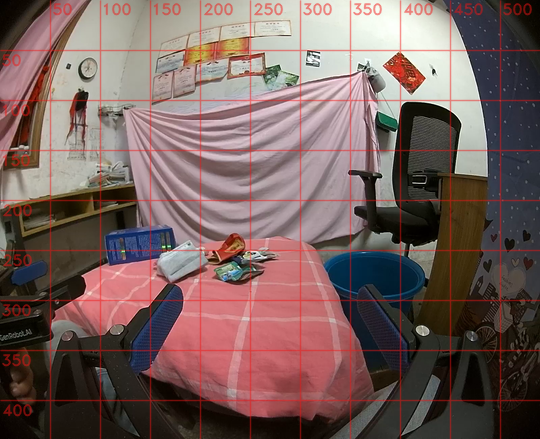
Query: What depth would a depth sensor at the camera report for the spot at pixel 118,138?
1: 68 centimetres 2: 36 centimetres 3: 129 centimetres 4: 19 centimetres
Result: 3
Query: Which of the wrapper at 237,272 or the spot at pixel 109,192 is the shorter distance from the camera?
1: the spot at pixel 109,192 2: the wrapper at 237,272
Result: 2
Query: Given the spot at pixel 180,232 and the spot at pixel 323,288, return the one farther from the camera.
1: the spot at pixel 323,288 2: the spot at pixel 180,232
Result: 2
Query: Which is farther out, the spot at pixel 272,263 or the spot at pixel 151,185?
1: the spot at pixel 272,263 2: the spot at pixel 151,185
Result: 2
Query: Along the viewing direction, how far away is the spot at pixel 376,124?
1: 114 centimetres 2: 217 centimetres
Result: 1
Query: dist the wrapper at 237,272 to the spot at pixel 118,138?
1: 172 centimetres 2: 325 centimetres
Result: 1
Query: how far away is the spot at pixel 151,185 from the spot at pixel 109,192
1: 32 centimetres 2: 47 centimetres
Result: 1
